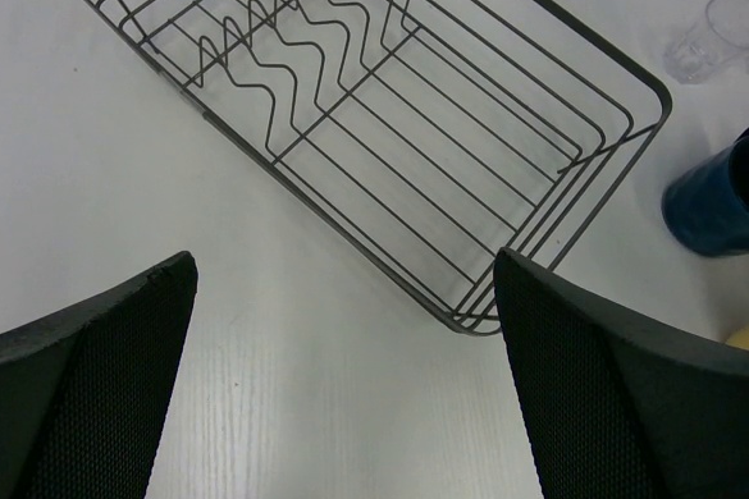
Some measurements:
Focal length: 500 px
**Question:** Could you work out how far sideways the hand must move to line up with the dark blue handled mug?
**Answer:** 0.300 m right

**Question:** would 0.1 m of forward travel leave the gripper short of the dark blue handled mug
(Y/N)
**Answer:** Y

